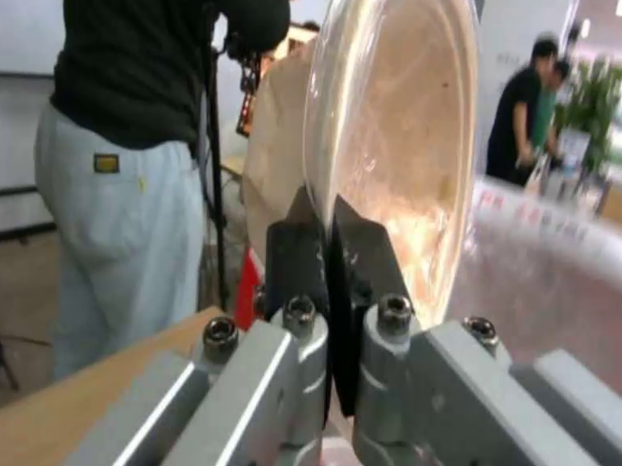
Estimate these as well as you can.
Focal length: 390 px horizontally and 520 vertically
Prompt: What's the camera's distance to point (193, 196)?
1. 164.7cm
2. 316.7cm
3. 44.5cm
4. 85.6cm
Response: 4.

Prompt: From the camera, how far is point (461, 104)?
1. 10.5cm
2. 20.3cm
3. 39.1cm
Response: 2.

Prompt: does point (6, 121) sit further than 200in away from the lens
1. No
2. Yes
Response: 1.

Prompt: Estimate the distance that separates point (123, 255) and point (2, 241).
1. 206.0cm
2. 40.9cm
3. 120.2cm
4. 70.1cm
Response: 1.

